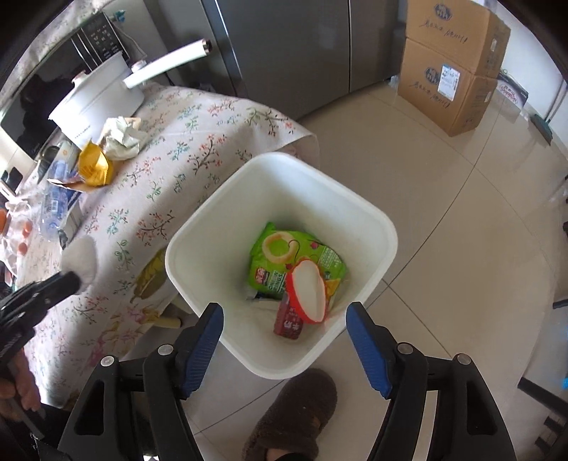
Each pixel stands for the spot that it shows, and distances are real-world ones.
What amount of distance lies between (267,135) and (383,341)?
291mm

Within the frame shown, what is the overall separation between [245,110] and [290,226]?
9.13 inches

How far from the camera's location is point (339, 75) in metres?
0.545

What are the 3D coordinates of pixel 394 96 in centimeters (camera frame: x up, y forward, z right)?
(66.4, 68.5, 47.3)

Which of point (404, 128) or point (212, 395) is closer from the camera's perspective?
point (212, 395)

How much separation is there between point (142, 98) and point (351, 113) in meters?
0.676

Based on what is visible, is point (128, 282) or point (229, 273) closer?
point (128, 282)

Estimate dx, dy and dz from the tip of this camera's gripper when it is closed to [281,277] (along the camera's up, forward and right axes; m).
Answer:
(-0.016, 0.272, -0.008)

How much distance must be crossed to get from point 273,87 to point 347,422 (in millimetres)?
837

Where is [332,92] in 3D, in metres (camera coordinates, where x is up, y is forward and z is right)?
(0.536, 0.593, 0.161)

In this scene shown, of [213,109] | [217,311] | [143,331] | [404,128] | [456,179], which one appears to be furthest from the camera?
[404,128]

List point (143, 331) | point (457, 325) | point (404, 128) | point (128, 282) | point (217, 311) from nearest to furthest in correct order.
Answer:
point (217, 311) < point (128, 282) < point (143, 331) < point (457, 325) < point (404, 128)

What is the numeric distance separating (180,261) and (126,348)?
245 millimetres

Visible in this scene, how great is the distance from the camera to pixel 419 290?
1.432 ft

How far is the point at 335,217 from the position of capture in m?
0.301

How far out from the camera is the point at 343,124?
0.639 m

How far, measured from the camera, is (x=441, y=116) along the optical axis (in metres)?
0.562

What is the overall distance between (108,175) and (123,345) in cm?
30.2

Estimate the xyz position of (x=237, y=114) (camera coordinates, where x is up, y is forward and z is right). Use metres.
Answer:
(0.190, 0.259, -0.067)

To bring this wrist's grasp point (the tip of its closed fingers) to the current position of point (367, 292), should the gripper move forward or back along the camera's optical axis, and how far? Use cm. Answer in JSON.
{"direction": "forward", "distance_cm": 7.5}

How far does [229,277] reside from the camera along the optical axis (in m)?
0.396

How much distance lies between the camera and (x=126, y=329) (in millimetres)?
285

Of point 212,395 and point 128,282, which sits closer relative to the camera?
point 128,282

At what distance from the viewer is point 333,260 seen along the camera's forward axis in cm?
39.6

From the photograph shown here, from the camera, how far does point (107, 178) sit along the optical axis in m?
0.242

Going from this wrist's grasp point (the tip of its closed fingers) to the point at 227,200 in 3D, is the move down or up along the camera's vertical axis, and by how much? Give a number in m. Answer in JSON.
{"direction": "up", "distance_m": 0.104}

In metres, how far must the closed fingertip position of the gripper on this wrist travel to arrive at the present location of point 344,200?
0.173
